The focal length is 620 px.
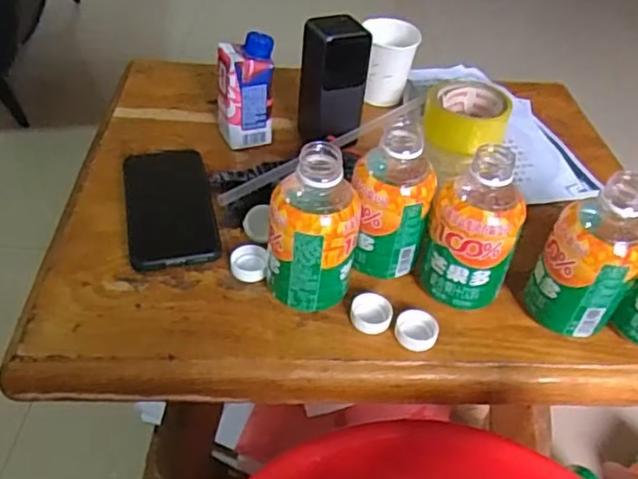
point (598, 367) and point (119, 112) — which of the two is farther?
point (119, 112)

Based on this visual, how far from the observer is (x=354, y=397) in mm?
469

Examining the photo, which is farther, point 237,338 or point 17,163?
point 17,163

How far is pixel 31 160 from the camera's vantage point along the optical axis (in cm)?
133.2

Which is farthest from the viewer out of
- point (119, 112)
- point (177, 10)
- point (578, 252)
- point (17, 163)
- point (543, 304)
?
point (177, 10)

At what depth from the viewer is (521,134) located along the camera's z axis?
725mm

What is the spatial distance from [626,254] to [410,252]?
0.158m

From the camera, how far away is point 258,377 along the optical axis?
0.457m

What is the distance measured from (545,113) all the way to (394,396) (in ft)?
1.585

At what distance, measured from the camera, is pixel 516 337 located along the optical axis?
0.496 meters

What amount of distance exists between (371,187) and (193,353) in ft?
0.595

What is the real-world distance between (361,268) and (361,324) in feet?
0.175

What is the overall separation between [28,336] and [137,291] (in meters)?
0.085

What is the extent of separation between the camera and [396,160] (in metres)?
0.472

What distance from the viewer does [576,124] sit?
0.774 meters

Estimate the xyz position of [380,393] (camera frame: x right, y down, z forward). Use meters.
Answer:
(0.046, 0.116, 0.470)

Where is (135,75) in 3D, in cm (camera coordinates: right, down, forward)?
(-22.7, -20.3, 76.7)

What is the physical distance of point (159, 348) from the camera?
46.3 cm

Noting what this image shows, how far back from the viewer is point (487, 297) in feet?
1.646

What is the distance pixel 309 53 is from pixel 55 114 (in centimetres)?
125.0

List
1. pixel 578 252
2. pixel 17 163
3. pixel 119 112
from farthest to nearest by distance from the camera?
pixel 17 163
pixel 119 112
pixel 578 252

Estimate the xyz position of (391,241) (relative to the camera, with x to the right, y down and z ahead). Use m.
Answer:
(0.057, 0.002, 0.493)

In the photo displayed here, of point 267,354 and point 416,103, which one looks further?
point 416,103
